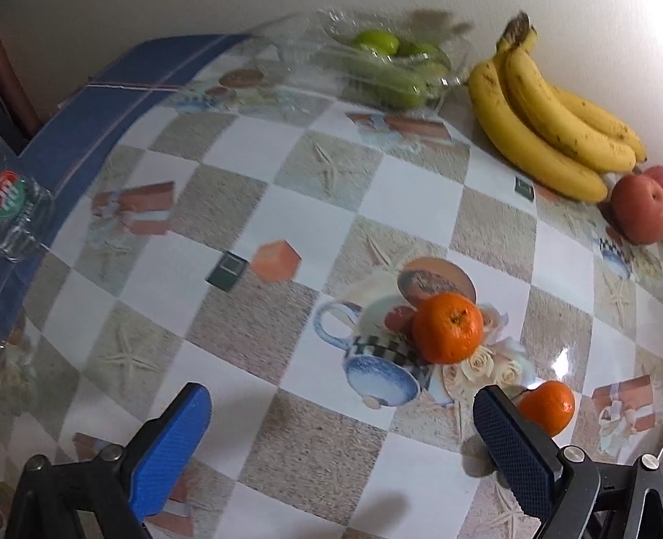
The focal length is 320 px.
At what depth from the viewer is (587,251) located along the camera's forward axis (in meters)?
0.205

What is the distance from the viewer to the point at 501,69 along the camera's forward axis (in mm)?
212

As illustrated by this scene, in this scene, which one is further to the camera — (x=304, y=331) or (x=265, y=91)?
(x=265, y=91)

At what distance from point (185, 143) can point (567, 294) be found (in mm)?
333

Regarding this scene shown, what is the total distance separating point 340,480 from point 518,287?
16.9 cm

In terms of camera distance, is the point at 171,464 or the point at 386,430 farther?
the point at 386,430

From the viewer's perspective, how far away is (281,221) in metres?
0.211

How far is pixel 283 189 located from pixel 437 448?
19.8cm

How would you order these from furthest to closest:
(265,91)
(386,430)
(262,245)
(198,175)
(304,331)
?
1. (265,91)
2. (198,175)
3. (262,245)
4. (304,331)
5. (386,430)

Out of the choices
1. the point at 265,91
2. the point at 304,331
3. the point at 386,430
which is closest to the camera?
the point at 386,430

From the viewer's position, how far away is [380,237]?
0.206 meters

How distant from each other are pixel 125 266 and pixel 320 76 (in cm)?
26.2

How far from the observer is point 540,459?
6.0 cm

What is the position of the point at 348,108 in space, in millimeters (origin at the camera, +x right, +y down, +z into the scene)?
(15, -149, 265)

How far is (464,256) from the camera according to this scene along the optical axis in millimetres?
201

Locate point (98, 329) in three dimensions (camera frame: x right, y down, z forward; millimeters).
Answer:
(-166, 39, 177)

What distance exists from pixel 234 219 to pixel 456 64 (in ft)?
0.864

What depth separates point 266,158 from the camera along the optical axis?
23.2 cm

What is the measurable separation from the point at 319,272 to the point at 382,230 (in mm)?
51

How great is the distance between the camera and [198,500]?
0.441 ft

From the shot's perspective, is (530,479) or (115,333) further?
(115,333)

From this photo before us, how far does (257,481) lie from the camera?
142 millimetres

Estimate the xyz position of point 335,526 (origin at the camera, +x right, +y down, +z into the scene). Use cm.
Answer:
(0.1, 14.0, 13.1)
